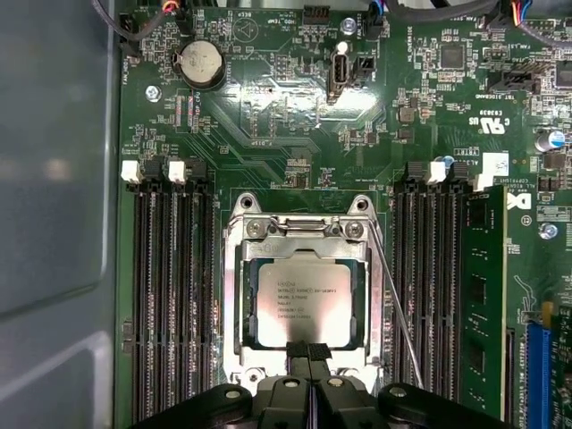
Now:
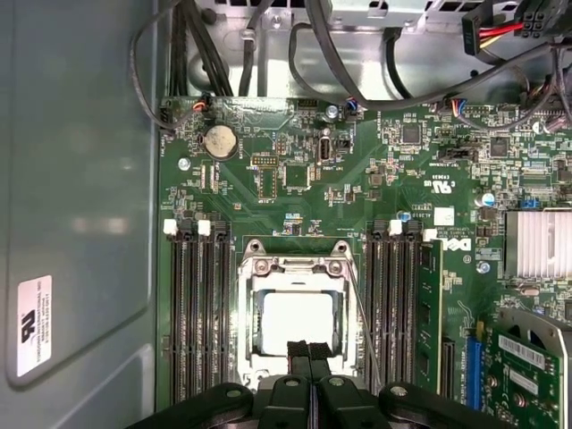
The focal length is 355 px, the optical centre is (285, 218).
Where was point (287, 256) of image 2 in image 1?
[289, 215]
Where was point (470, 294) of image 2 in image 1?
[531, 267]
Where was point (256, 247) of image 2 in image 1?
[248, 203]
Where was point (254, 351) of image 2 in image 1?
[245, 343]
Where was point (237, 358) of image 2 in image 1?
[222, 352]
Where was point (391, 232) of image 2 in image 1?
[431, 179]
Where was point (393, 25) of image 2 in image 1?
out of view
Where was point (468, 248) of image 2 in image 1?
[528, 206]
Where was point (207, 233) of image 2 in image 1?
[181, 180]
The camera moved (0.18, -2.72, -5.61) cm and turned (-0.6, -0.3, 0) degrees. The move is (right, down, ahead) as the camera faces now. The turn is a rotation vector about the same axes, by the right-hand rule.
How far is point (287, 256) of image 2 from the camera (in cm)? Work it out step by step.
Match in image 1: (289, 215)
Lens distortion: small
Corrected for the turn = (289, 215) rotated by (0.6, 0.3, 0) degrees = (291, 211)
Disparity in y = 211 - 256 = -45 px
Pixels from centre = 211 - 218 = -7 px
Depth = (focal length * move down - pixels from centre * move ahead) / disparity = (355 * (-2.72) - (-7) * (-5.61)) / (-45) = (-965.6 - 39.27) / (-45) = -1004.87 / (-45) = 22.3 cm
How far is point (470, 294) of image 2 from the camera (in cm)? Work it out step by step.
Match in image 1: (531, 267)
Lens distortion: small
Corrected for the turn = (531, 267) rotated by (0.6, 0.3, 0) degrees = (533, 263)
Disparity in x = 533 - 470 = 63 px
Pixels from centre = 533 - 285 = 248 px
Depth = (focal length * move right - pixels from centre * move ahead) / disparity = (355 * 0.18 - 248 * (-5.61)) / 63 = (63.9 - (-1391.28)) / 63 = 1455.18 / 63 = 23.1 cm
